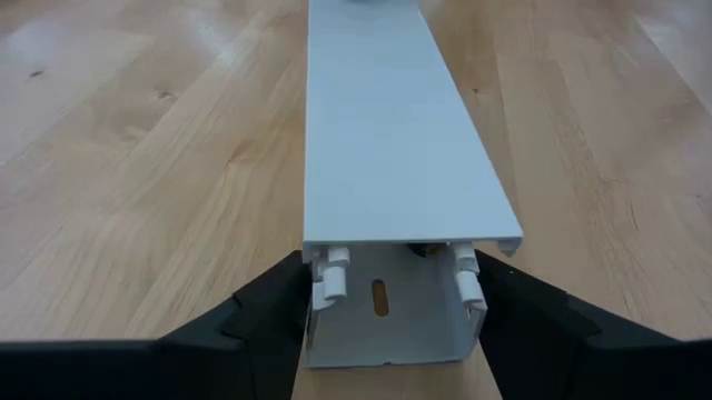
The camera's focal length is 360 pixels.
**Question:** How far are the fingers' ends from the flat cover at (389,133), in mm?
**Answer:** Estimated at 40 millimetres.

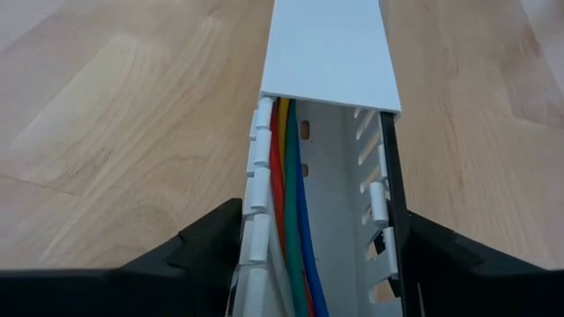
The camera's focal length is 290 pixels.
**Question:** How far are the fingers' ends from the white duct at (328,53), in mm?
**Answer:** Estimated at 63 millimetres.

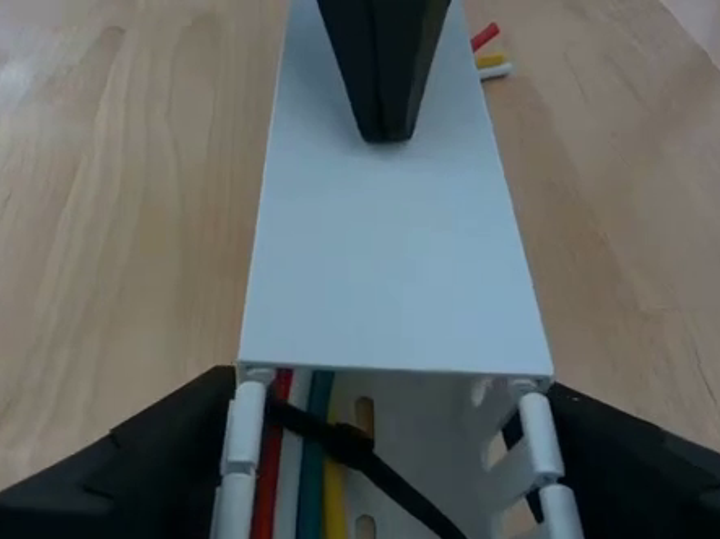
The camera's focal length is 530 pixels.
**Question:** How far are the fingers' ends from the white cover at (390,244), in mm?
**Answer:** Estimated at 31 millimetres.

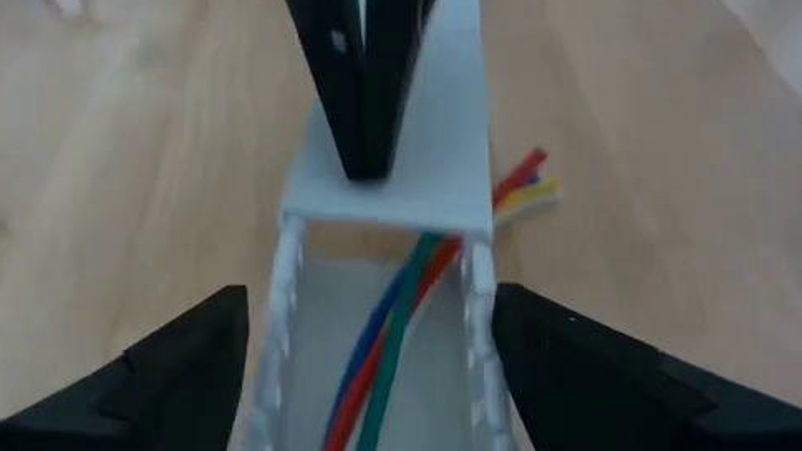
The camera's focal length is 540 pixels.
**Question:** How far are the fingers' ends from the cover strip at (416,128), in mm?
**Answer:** Estimated at 55 millimetres.

